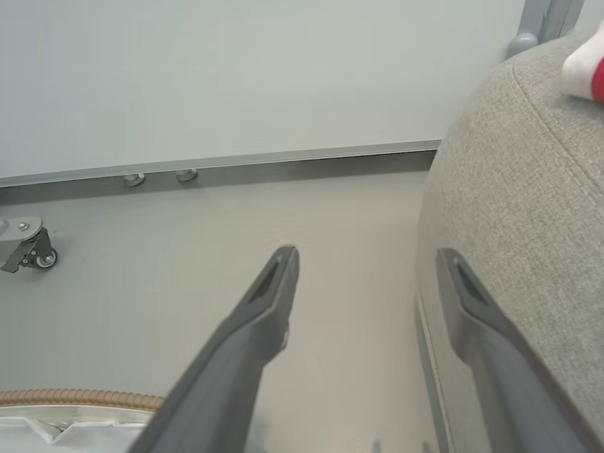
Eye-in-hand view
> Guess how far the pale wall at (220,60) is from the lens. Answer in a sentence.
I'd estimate 49.2 cm.
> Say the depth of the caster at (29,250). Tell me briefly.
Around 58.5 cm.
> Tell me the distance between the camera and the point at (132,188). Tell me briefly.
Depth: 73.6 cm.
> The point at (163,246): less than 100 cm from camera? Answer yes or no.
yes
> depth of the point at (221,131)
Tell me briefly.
Approximately 57.9 cm.
